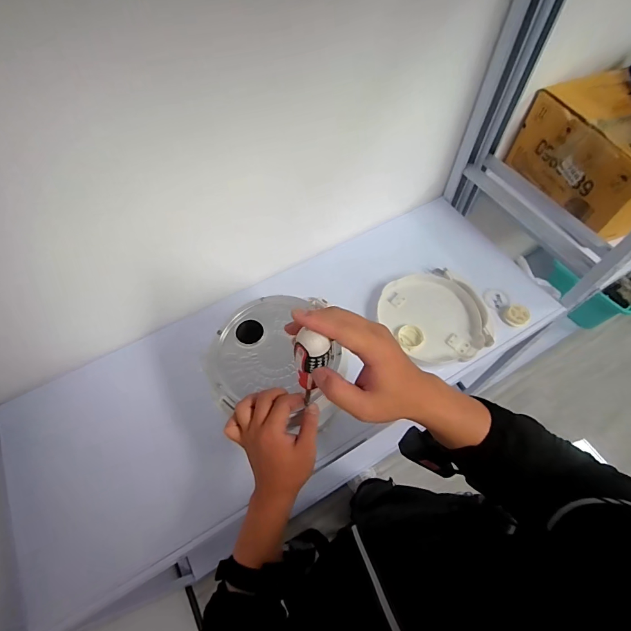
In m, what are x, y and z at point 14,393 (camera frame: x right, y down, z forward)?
(-0.555, 0.144, 0.670)

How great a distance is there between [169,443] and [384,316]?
484 mm

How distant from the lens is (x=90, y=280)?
708mm

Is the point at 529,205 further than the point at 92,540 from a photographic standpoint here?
Yes

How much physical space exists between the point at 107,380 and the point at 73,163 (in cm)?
39.1

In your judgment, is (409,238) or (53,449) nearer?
(53,449)

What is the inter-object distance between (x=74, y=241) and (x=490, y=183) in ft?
3.02

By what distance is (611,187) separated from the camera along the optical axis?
75.5 cm

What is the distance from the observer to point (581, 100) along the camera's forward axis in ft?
2.92

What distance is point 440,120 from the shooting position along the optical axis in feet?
2.54

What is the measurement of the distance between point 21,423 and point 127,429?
0.647ft

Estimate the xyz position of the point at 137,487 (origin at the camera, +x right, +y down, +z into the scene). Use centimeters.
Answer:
(-31.6, 30.5, 64.6)

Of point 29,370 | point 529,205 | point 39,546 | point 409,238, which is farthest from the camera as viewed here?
point 409,238

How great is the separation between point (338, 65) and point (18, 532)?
0.99 meters

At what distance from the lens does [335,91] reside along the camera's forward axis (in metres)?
0.71

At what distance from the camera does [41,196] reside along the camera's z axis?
0.62 m

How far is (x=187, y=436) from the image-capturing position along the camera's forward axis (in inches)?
27.04

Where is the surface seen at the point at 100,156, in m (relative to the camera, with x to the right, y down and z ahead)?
(-0.383, -0.282, 0.646)

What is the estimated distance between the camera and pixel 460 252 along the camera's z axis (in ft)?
3.16

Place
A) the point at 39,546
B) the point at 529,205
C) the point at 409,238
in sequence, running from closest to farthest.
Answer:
the point at 39,546, the point at 529,205, the point at 409,238

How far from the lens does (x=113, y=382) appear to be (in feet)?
2.25

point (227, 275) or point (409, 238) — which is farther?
point (409, 238)

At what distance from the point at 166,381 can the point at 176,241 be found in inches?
11.27
